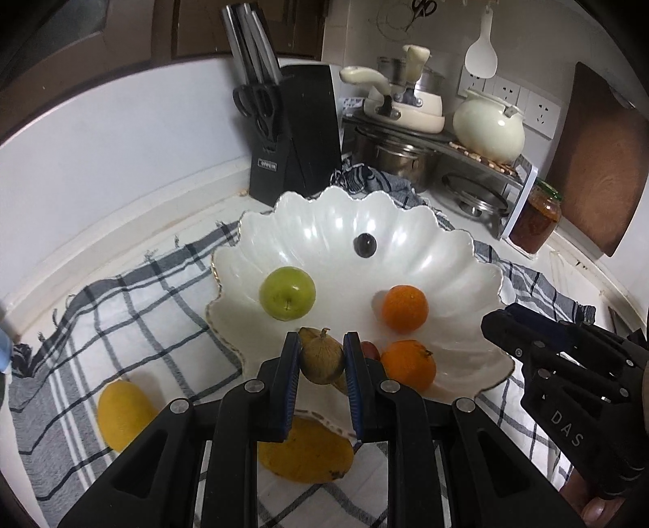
(1) To touch the green apple, would the camera have to travel farther than the round brown fruit at x=323, y=361 is from it?
Solution: yes
(2) If I want a cropped picture showing the round brown fruit at x=323, y=361 without the cream kettle, should I cut from the right or left side?
Solution: right
(3) If a box is put right beside the cream kettle on its right-hand side in the picture, is it horizontally closer to the dark grape at x=365, y=245 than the cream kettle is?
Solution: no
(4) A laser rangefinder at the camera fires one pulse that strikes both the round brown fruit at x=323, y=361 and the cream kettle. Does the reflection off the round brown fruit at x=323, y=361 come back earlier?
Solution: yes
(5) Ranked by vertical place in the image, with rank 1 nearest the top edge, which of the round brown fruit at x=323, y=361 or the dark grape at x=365, y=245 has the lower-numbered rank?
Solution: the dark grape
